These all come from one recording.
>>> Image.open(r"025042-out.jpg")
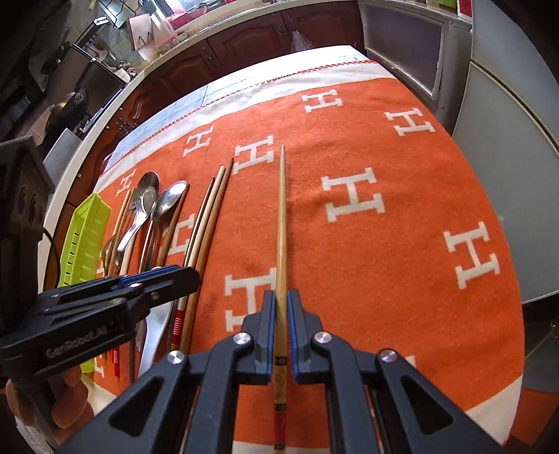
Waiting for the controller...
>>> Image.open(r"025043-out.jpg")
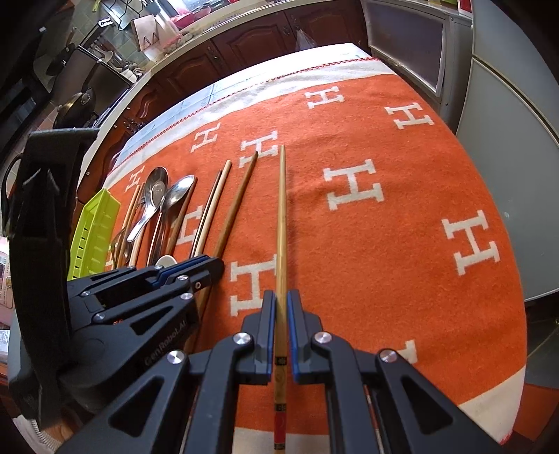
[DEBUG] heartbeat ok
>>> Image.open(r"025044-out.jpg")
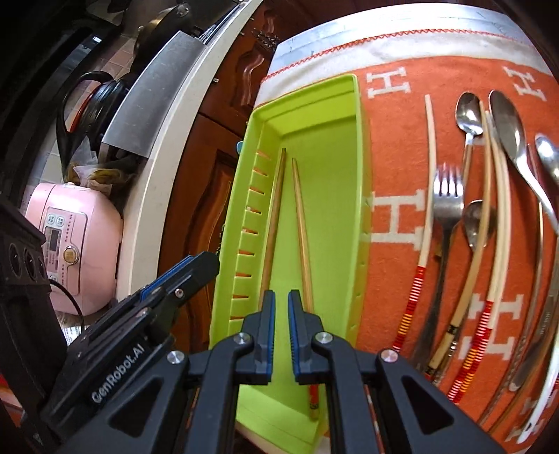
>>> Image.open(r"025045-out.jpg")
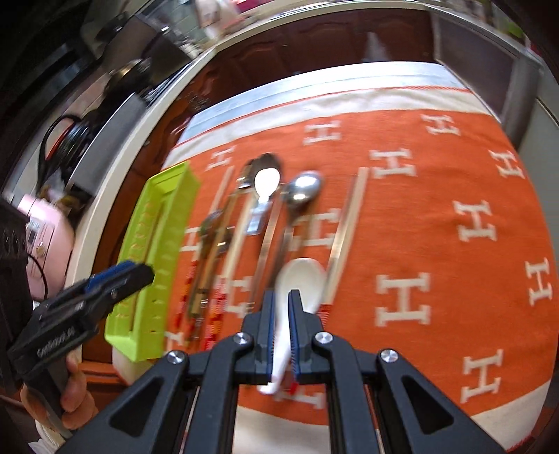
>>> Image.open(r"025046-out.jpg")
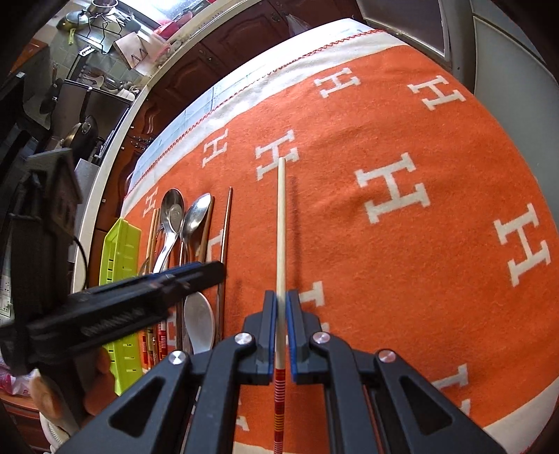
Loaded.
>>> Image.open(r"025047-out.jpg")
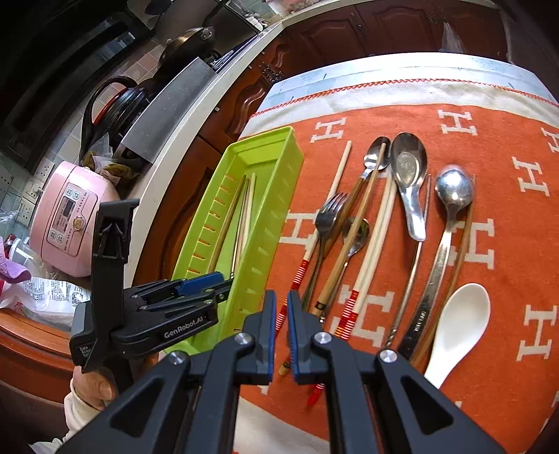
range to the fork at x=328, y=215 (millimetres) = 189
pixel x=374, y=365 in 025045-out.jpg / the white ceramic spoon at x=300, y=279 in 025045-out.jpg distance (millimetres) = 126
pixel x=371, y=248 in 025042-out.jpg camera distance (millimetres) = 141
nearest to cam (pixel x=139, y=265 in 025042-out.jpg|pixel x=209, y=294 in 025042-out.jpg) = pixel x=209, y=294 in 025042-out.jpg
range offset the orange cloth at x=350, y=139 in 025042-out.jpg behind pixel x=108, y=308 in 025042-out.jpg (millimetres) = 117
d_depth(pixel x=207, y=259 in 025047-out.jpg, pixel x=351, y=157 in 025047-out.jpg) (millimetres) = 59
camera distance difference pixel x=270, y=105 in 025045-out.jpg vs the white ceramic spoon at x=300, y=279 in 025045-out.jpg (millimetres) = 163
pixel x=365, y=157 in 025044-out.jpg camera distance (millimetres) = 123
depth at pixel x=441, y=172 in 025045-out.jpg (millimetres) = 178
